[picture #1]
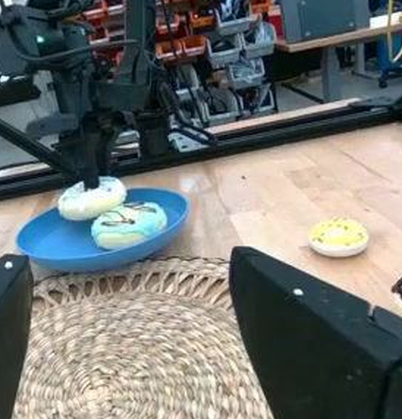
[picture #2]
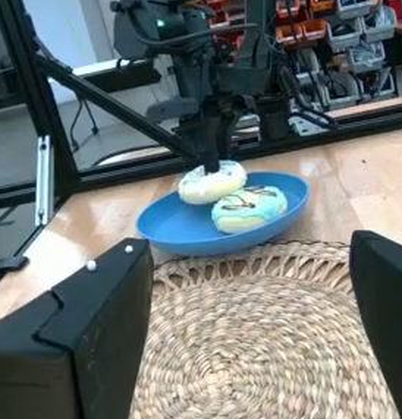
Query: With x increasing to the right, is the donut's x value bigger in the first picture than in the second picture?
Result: no
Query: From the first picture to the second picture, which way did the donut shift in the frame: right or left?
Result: right
